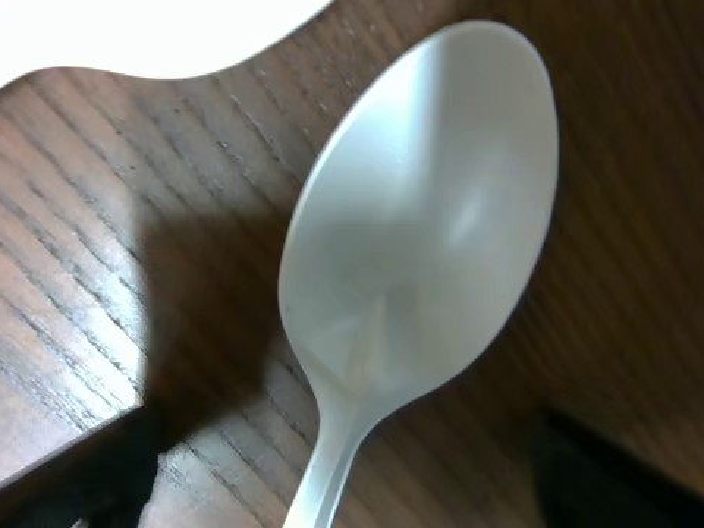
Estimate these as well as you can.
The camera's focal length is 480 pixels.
Lining up with the white plastic spoon at 418,225 — what's the left/right and up/down move for the gripper?
[a] right: 14mm, then down: 43mm [b] right: 14mm, then up: 43mm

[b]

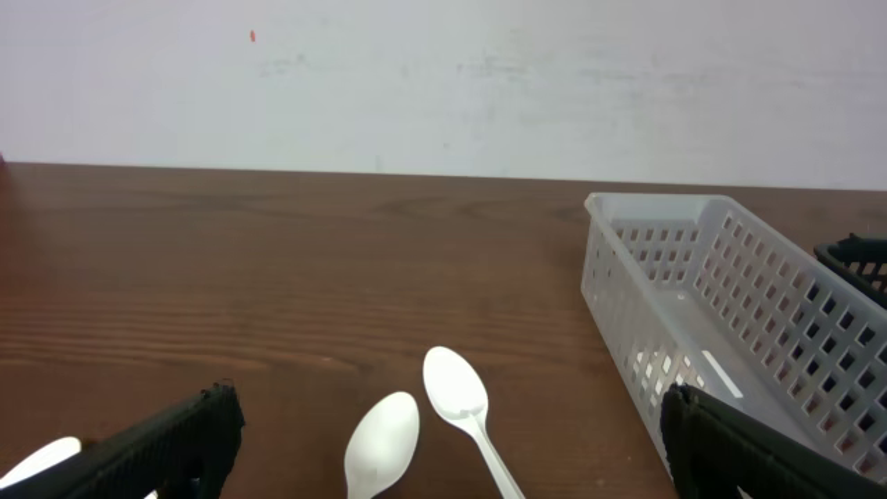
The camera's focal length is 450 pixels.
Lining up with the white plastic spoon at 380,449 — what's the left/right and up/down move for the gripper?
[a] left: 37mm, then down: 140mm [b] right: 37mm, then down: 140mm [c] right: 37mm, then up: 140mm [d] left: 37mm, then up: 140mm

[a]

